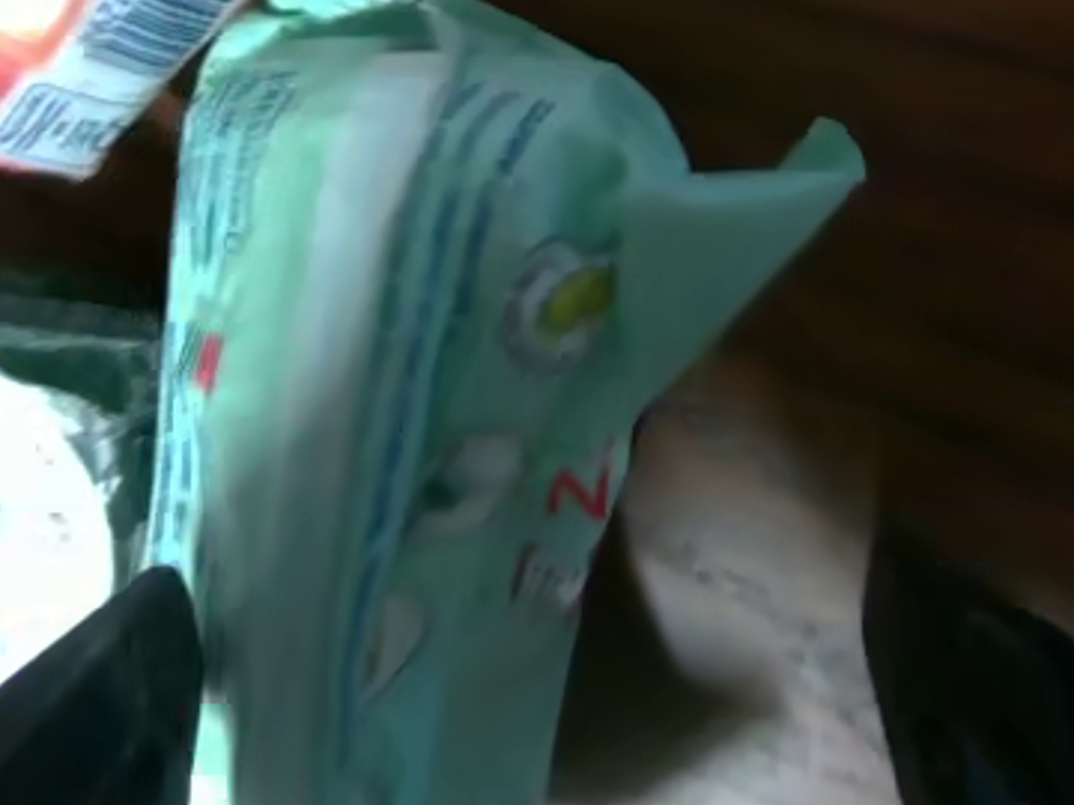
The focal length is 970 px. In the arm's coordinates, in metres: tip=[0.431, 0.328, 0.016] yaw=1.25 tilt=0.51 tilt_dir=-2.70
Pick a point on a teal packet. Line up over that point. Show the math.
Teal packet: at (463, 269)
Where the gripper would land: (502, 637)
Offset right in the picture ≈ 0.003 m
Offset up in the picture ≈ 0.037 m
Picture right, in the arm's axes = (cos(yaw), sin(yaw)) = (cos(1.25), sin(1.25)) = (0.315, 0.949)
Picture up, in the arm's axes = (-sin(yaw), cos(yaw)) = (-0.949, 0.315)
Move = offset right * picture right + offset up * picture up = 0.003 * (0.315, 0.949) + 0.037 * (-0.949, 0.315) = (-0.034, 0.015) m
New position = tip + move = (0.431, 0.328) + (-0.034, 0.015) = (0.397, 0.343) m
Length of the move = sqrt((-0.034)^2 + 0.015^2) = 0.037 m
Lined up before the move (within 0.02 m)? 0.037 >= 0.02, so no
